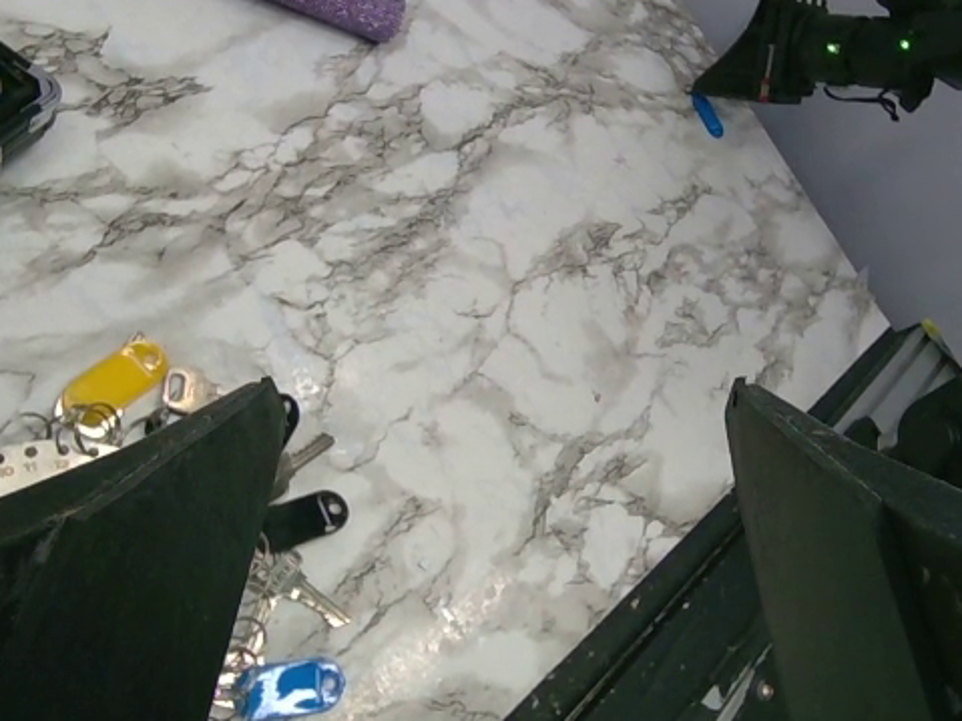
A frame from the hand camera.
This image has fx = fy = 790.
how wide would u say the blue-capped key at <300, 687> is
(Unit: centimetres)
2.1

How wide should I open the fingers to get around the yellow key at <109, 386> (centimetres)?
2.3

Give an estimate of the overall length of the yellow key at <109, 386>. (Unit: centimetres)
4.4

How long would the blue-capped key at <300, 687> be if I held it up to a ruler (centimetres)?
4.5

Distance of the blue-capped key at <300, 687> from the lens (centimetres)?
33.8

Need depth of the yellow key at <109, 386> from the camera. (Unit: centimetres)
34.5

